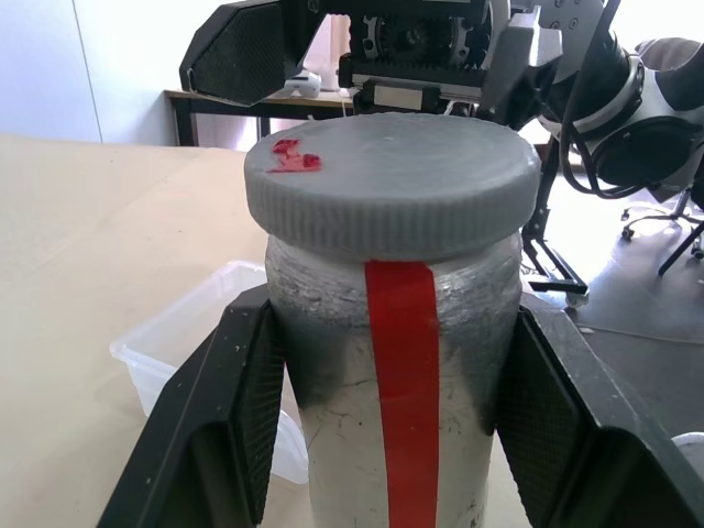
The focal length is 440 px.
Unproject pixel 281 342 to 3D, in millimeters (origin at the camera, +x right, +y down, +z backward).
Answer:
(-14, 15, -82)

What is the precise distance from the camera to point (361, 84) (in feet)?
0.57

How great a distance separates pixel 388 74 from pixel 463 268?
0.13m

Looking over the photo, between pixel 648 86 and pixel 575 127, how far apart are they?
1.99 inches

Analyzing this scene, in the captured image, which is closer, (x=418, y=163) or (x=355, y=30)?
(x=418, y=163)

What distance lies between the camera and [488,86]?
0.11 meters

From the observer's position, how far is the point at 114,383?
238mm

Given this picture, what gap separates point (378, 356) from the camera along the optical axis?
0.07 metres

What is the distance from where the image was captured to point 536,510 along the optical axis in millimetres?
70

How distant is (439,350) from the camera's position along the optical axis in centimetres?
6.6

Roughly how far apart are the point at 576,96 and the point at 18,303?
408mm

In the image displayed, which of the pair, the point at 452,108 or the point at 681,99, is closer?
the point at 452,108

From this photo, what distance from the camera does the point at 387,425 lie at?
7.2cm

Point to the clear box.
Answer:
[182,352]

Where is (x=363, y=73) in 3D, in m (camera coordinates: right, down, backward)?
(0.004, -0.076, -0.170)

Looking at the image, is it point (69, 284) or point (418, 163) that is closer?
point (418, 163)

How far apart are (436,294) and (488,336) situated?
0.01 metres

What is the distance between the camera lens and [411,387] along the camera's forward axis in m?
0.07
